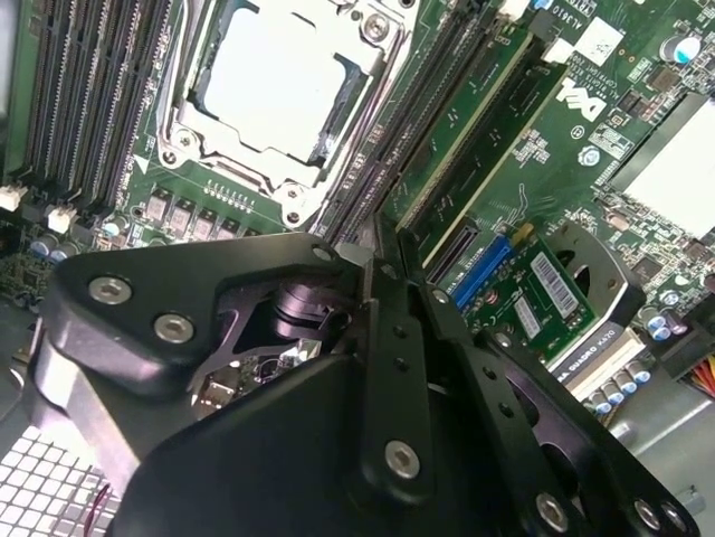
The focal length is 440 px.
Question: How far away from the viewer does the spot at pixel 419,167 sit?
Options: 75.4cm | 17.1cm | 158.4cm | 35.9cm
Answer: 17.1cm

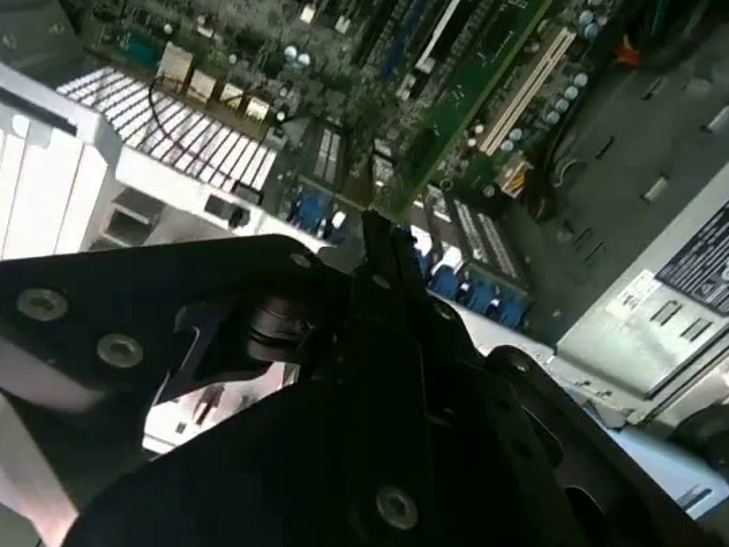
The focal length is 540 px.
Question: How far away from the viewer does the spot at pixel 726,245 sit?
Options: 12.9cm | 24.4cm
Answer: 24.4cm

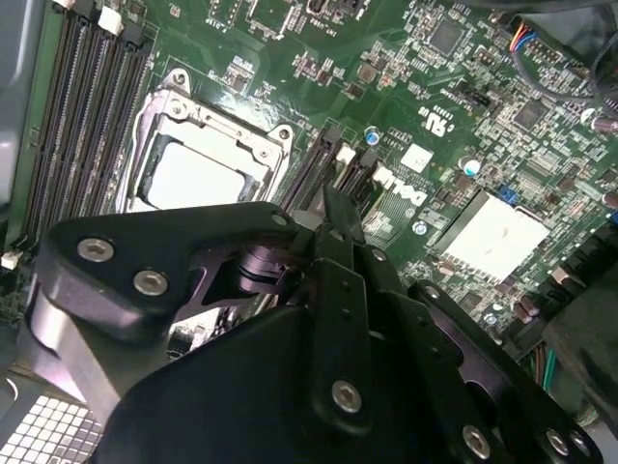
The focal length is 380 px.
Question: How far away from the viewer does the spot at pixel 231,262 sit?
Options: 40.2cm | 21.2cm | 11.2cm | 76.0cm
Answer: 11.2cm

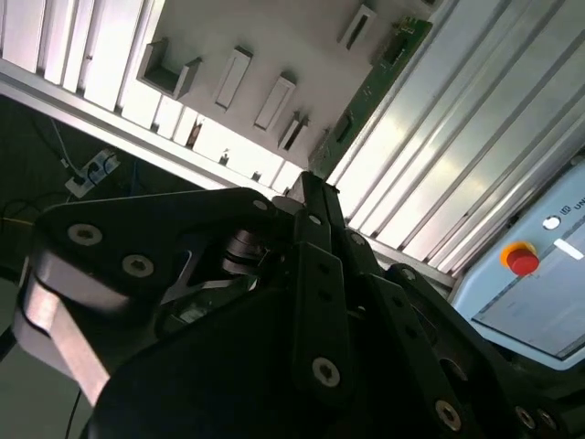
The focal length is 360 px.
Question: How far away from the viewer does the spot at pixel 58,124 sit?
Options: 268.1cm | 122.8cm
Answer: 122.8cm

